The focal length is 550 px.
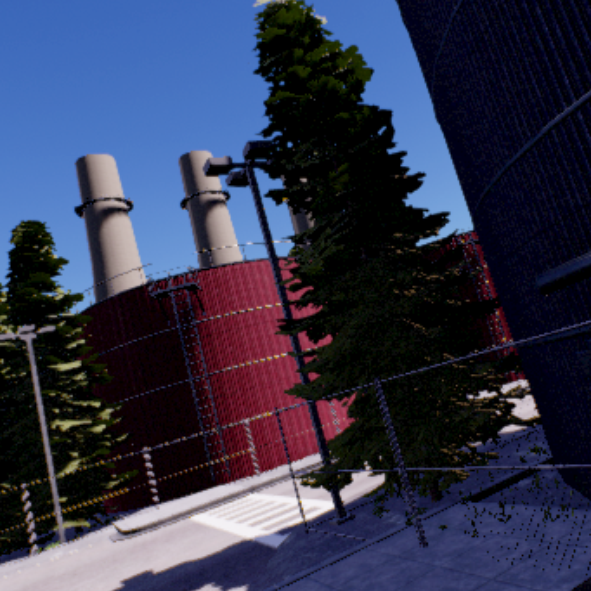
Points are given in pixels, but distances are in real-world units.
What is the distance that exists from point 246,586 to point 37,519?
68.7 ft

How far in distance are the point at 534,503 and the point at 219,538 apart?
1065cm

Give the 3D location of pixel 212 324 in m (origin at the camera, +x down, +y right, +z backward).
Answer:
(1.60, -4.61, -33.41)

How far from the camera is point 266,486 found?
26.0 metres

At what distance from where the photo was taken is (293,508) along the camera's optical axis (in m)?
18.8

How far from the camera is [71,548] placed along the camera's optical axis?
84.1ft

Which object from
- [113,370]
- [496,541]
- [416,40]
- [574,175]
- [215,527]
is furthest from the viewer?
[113,370]

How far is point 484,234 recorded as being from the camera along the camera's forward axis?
11.7 meters

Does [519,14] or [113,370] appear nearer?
[519,14]

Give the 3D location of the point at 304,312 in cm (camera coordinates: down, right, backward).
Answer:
(100, 77, -3582)

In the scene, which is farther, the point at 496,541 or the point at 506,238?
the point at 506,238

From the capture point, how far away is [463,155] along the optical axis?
37.4 feet

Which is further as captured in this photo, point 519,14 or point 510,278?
point 510,278

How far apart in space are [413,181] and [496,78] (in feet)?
19.8

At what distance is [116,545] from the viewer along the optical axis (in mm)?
23052

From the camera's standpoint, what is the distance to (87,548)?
2468 cm

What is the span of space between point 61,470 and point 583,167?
1107 inches

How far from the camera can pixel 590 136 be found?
731 cm

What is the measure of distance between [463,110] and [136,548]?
18454 millimetres

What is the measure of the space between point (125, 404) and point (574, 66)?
1241 inches

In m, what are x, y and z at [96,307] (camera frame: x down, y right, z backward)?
(0.59, -11.82, -35.71)

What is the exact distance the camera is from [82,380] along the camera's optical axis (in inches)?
1241

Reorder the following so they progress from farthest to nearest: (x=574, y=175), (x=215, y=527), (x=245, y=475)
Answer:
1. (x=245, y=475)
2. (x=215, y=527)
3. (x=574, y=175)
